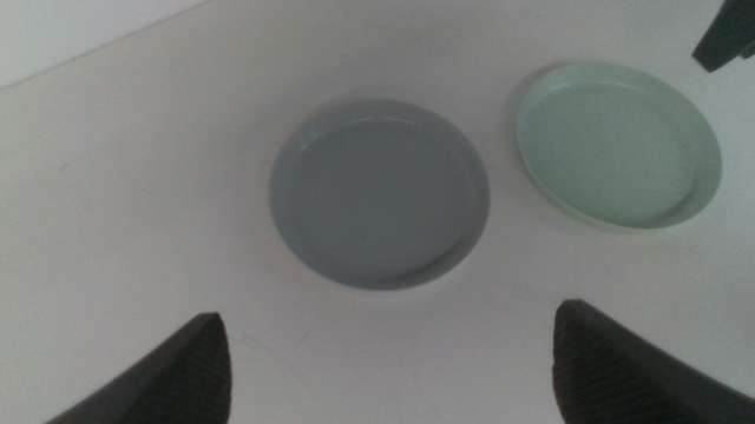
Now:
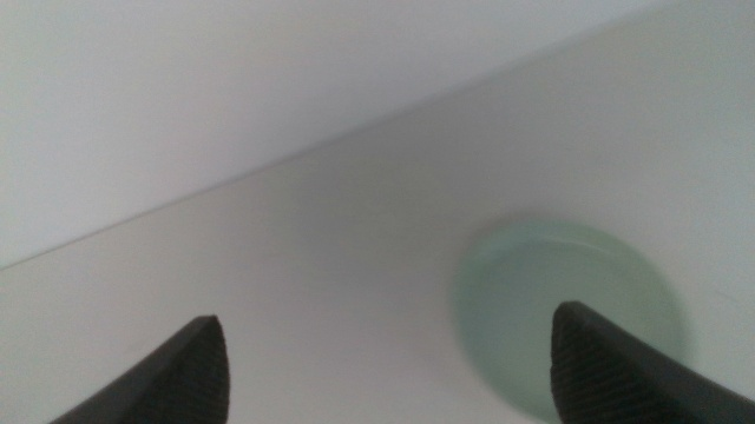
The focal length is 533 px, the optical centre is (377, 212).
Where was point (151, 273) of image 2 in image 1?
out of view
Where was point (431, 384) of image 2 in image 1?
[271, 279]
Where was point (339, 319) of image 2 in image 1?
[169, 228]
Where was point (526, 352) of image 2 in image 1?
[363, 237]
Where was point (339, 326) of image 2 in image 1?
[169, 235]
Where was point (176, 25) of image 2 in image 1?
out of view
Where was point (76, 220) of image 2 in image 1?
out of view
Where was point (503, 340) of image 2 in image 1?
[340, 229]
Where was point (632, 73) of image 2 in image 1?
out of view
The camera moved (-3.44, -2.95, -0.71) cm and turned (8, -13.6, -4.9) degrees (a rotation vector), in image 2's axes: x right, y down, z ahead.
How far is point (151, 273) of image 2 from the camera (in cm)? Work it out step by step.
Match in image 1: out of view, so can't triangulate
Estimated depth ~ 54.1 cm
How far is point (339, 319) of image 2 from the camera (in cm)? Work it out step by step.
Match in image 1: (169, 228)
Lens distortion: small
Corrected for the turn = (169, 228) rotated by (-8, 13.6, 4.9) degrees = (300, 288)
Parallax in x = 300 - 339 = -39 px
Pixels from centre = 300 - 377 = -77 px
Depth = (focal length * move right - pixels from centre * move ahead) / parallax = (533 * (-3.44) - (-77) * (-0.71)) / (-39) = (-1833.52 - 54.67) / (-39) = -1888.19 / (-39) = 48.4 cm
